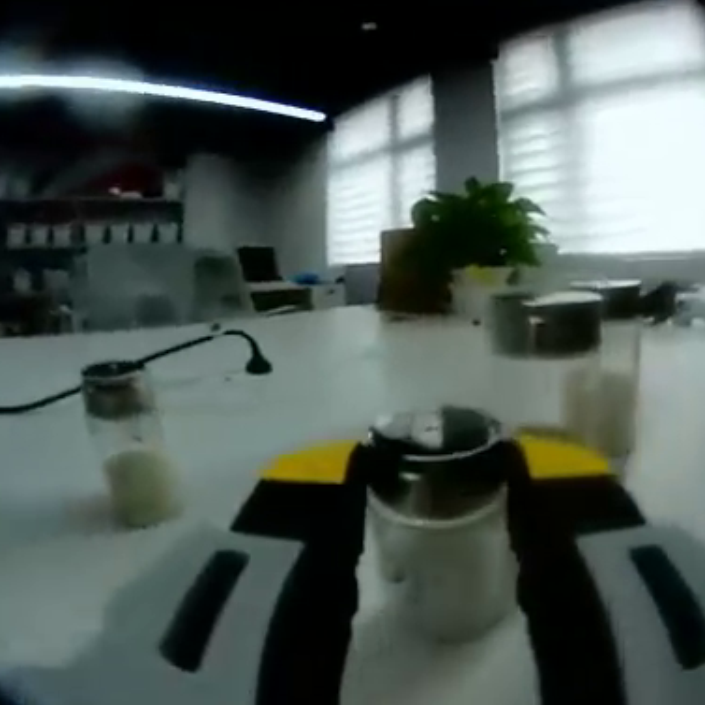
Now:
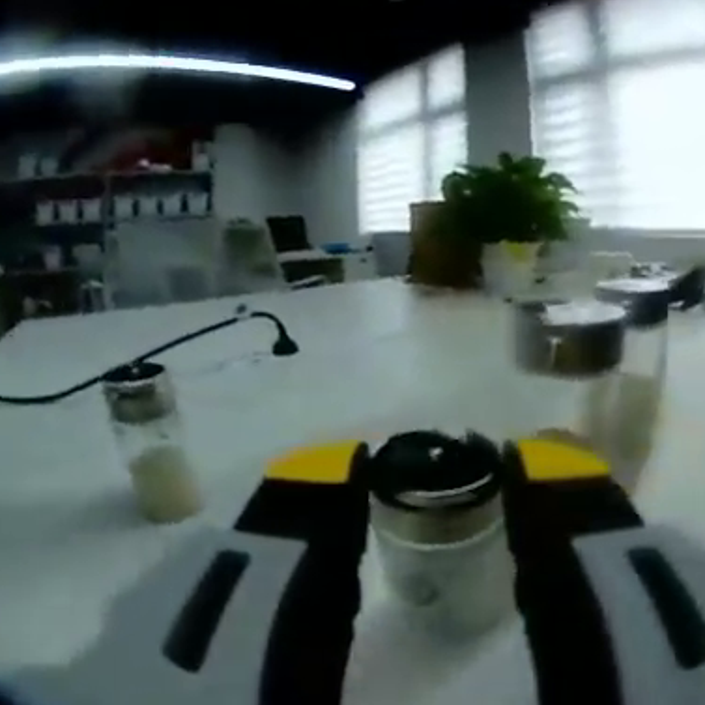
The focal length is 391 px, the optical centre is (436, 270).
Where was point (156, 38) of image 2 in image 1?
[135, 58]
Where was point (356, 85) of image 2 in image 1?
[326, 116]
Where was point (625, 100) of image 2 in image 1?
[593, 128]
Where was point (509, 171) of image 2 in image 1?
[477, 196]
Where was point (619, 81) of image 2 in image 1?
[587, 109]
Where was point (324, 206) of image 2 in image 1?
[293, 238]
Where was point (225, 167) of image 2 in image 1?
[196, 197]
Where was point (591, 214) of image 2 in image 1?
[559, 241]
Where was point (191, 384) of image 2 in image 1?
[167, 397]
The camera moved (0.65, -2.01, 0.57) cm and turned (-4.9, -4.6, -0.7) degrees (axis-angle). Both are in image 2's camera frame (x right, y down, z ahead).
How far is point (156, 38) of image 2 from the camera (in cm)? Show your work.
In image 1: (135, 58)
Lens distortion: too large to triangulate
Depth by eye ≈ 257.2 cm
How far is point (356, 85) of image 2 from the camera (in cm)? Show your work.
In image 1: (326, 116)
Lens distortion: too large to triangulate
Depth by eye ≈ 421.4 cm
